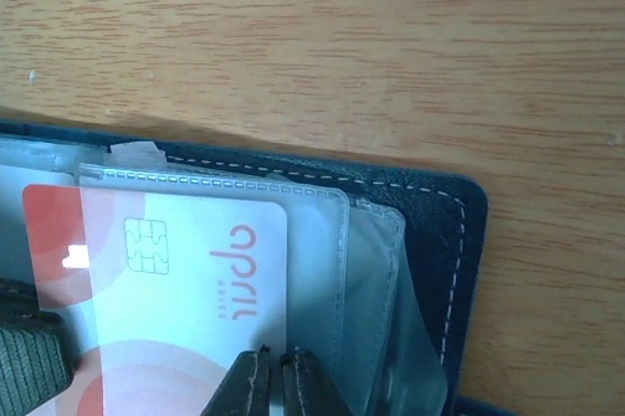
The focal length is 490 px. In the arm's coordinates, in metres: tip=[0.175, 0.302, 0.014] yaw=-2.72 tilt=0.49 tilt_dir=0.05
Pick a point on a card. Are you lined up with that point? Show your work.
Card: at (173, 278)
Going straight down, the gripper lands at: (276, 376)
Offset right in the picture ≈ -0.019 m
Offset up in the picture ≈ 0.019 m
Picture right, in the arm's axes = (cos(yaw), sin(yaw)) = (cos(-2.72), sin(-2.72)) = (-0.912, -0.409)
Picture up, in the arm's axes = (-sin(yaw), cos(yaw)) = (0.409, -0.912)
Move = offset right × picture right + offset up × picture up = -0.019 × (-0.912, -0.409) + 0.019 × (0.409, -0.912) = (0.025, -0.010) m
Goal = tip + move = (0.175, 0.302) + (0.025, -0.010) = (0.200, 0.292) m
Length of the move = √(0.025² + (-0.010)²) = 0.027 m
Lined up (within 0.02 m)? 0.027 ≥ 0.02, so no
